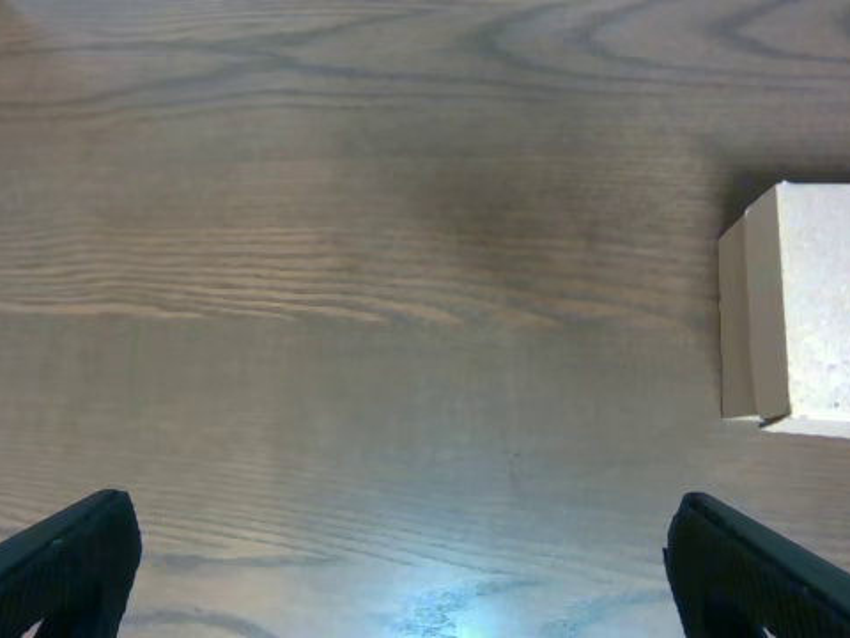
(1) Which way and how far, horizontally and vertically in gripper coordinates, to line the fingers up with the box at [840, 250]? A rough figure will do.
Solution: Right by 25 cm, then down by 3 cm.
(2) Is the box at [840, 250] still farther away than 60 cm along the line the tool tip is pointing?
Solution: No.
